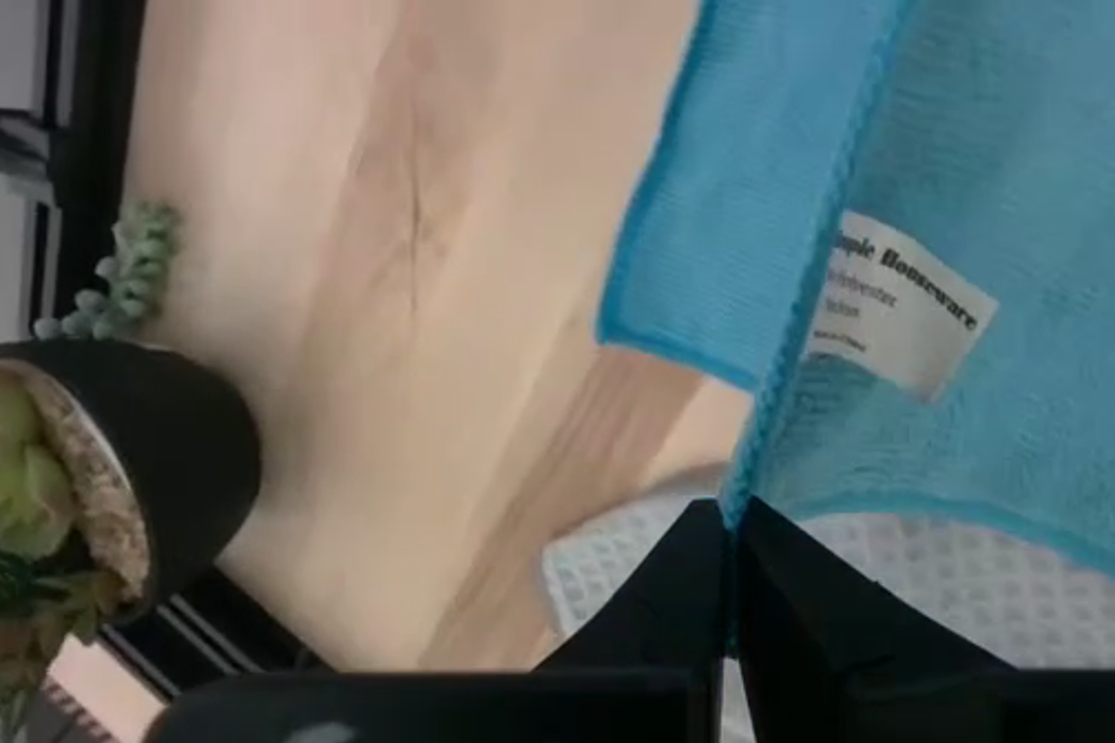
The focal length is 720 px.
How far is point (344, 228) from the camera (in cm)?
23.0
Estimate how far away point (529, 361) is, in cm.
21.8
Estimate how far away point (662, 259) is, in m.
0.189
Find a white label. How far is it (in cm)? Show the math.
Location: (908, 304)
Edge pixels: (873, 375), (924, 250)
Size in the image = √((924 - 873)² + (375 - 250)²) = 135 px
Physical size ≈ 3.0 cm
Distance = focal length · physical size / size in the image = 720 · 3.0 / 135 = 16.0 cm
